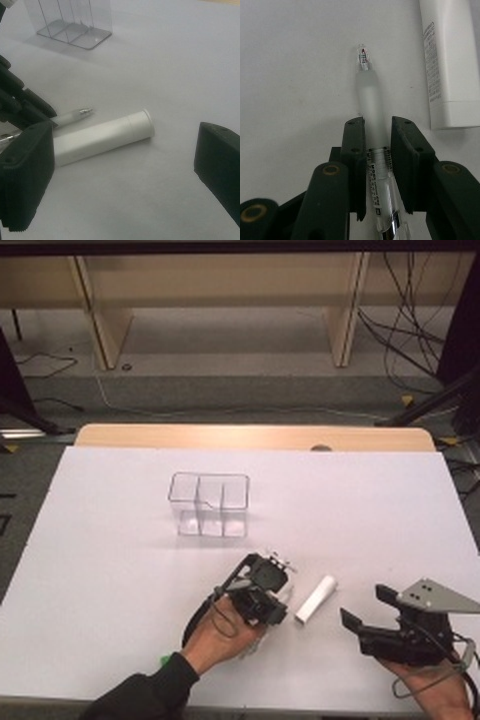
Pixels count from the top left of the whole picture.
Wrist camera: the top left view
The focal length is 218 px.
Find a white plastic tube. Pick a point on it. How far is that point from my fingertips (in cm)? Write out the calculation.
Where the fingertips would meet: pixel (122, 132), depth ≈ 11.2 cm
White plastic tube: pixel (103, 137), depth ≈ 18.3 cm
Forward = object depth - fingertip depth = 18.3 - 11.2 = 7.1 cm
Right of the fingertips ≈ -1.0 cm
Down from the fingertips ≈ 0.8 cm
Straight-line distance = √(forward² + right² + down²) = √(7.1² + (-1.0)² + 0.8²) = 7.2 cm
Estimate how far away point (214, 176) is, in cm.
8.5
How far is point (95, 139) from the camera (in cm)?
18.3
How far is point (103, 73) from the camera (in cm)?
27.7
